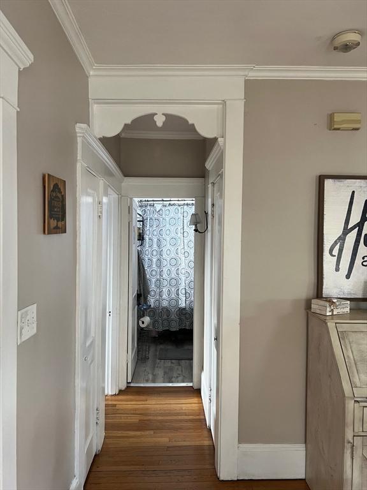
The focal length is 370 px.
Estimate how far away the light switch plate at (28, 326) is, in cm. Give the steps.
Edge pixels: (35, 303), (18, 344)
Real size: about 16.3 cm
Size in pixels = sqrt((35 - 18)^2 + (344 - 303)^2) = 44 px
Depth = focal length * real size / size in pixels = 370 * 16.3 / 44 = 137.1 cm
